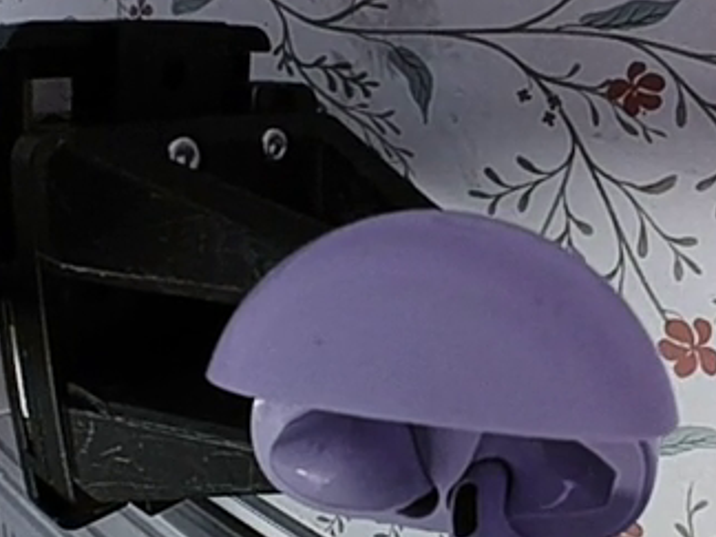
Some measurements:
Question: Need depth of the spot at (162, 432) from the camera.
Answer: 4.6 inches.

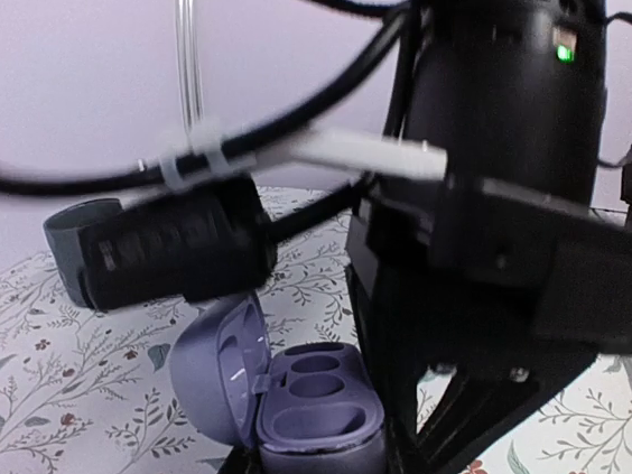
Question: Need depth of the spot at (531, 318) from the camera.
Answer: 2.7 inches.

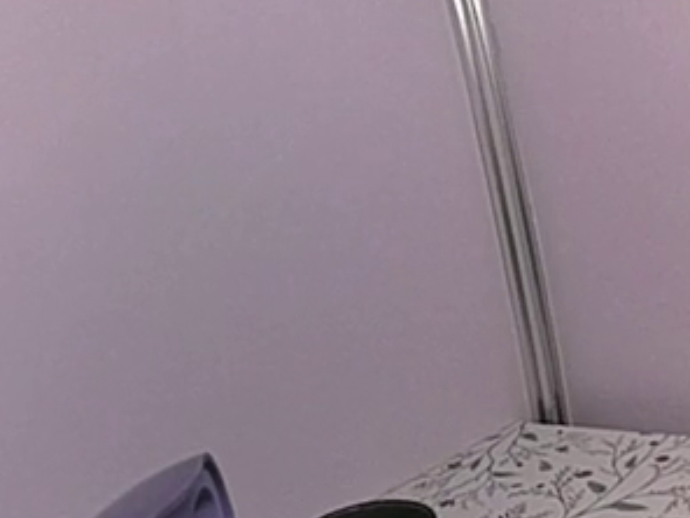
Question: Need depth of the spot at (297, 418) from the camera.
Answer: 27.1 inches.

